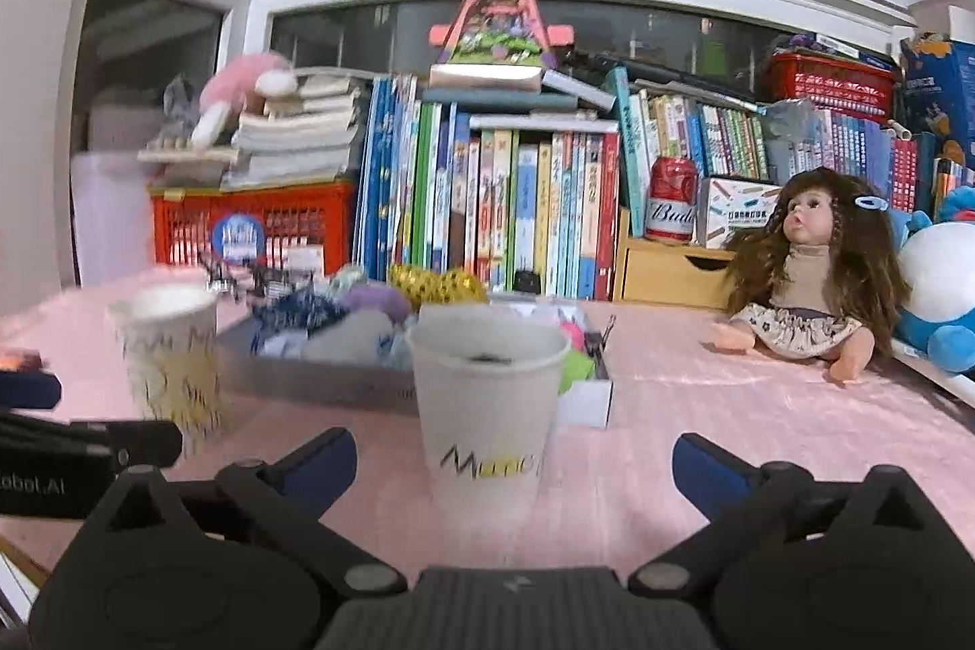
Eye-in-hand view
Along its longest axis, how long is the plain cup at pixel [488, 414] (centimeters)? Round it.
11 centimeters
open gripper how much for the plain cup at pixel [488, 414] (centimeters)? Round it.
6 centimeters
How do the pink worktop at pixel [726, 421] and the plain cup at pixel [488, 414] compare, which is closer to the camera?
the plain cup
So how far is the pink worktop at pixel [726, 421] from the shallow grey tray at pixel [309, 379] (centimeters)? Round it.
30 centimeters
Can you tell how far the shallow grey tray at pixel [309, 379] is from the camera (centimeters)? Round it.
31 centimeters
